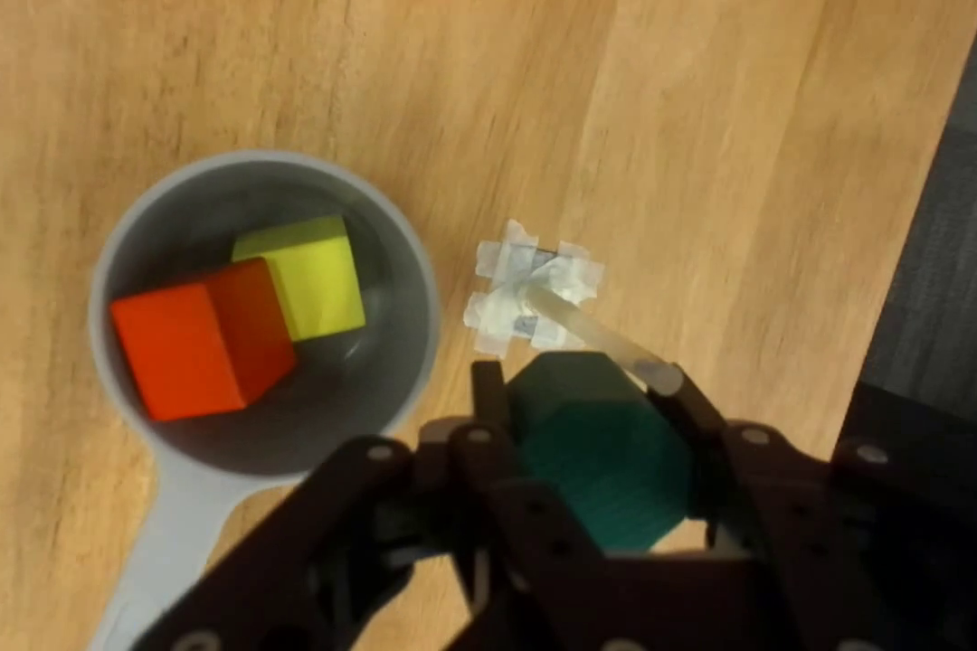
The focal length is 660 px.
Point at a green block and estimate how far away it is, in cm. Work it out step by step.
Pixel: (602, 448)
Opposite edges: (526, 367), (673, 527)
Apparent span = √((673 − 526)² + (527 − 367)²) = 217 px
Actual span ≈ 4.7 cm
Distance from the camera = focal length × actual span ÷ apparent span = 660 × 4.7 ÷ 217 = 14.3 cm
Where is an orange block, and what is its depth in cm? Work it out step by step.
Pixel: (201, 328)
Opposite edges: (131, 368), (284, 322)
Apparent span = √((284 − 131)² + (368 − 322)²) = 160 px
Actual span ≈ 4.2 cm
Distance from the camera = focal length × actual span ÷ apparent span = 660 × 4.2 ÷ 160 = 17.3 cm
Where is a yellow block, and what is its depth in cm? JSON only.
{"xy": [305, 250], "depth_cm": 19.0}
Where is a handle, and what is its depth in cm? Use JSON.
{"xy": [188, 512], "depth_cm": 17.3}
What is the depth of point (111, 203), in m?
0.209
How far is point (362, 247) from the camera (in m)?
0.222
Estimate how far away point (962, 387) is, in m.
1.179
